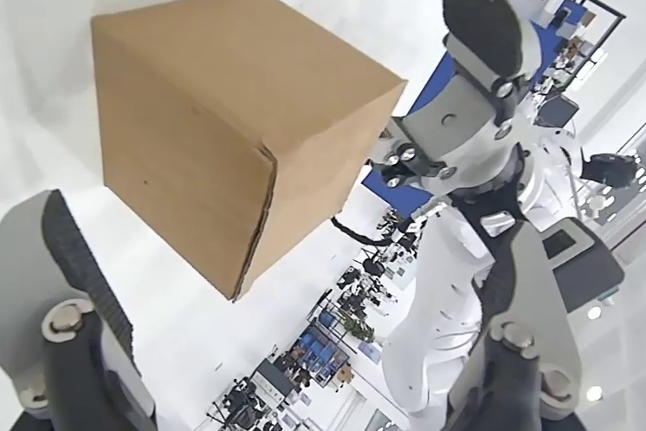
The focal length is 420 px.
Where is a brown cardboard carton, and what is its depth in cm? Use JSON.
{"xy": [238, 120], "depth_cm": 11.5}
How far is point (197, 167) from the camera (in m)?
0.132
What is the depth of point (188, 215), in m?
0.147
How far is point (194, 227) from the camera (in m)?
0.148
